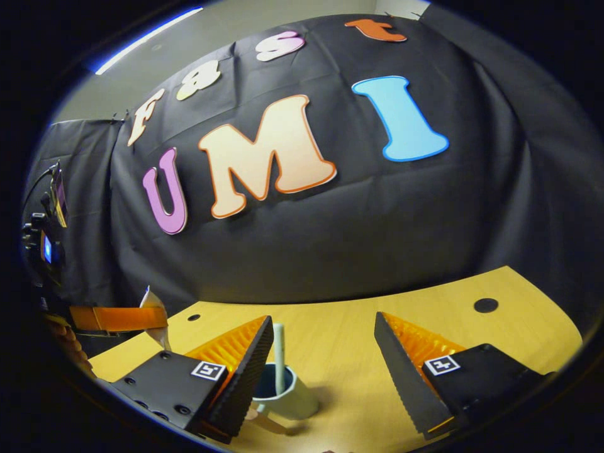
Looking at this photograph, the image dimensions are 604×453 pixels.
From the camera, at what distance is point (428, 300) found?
1.139 ft

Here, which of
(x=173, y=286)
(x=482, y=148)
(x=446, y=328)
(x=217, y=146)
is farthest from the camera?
(x=173, y=286)

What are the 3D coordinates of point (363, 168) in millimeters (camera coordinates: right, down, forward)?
(141, -155, 446)

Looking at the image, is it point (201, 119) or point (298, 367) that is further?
point (201, 119)

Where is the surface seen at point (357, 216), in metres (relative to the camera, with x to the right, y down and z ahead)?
(0.129, -0.026, 0.462)

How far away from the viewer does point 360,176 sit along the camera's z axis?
1.474 ft

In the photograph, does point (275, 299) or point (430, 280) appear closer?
point (430, 280)

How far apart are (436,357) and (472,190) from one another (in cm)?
48.0

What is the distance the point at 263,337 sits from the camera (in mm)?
118

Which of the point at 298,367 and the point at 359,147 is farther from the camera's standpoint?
the point at 359,147

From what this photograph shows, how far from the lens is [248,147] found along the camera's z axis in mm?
516

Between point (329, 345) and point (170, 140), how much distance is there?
88.1 cm

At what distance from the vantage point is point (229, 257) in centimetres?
59.5

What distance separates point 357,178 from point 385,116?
0.204 meters

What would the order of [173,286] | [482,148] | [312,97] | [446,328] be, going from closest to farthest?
1. [446,328]
2. [482,148]
3. [312,97]
4. [173,286]

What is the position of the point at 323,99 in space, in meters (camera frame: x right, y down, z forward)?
(0.046, -0.394, 0.448)

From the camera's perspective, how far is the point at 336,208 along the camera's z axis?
475mm

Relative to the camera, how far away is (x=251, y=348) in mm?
96

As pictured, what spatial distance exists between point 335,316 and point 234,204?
42.4 centimetres

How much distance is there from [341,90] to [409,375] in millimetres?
627

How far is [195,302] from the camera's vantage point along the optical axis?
70.8 cm

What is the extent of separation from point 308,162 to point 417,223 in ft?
1.025

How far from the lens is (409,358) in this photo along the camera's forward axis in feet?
0.234
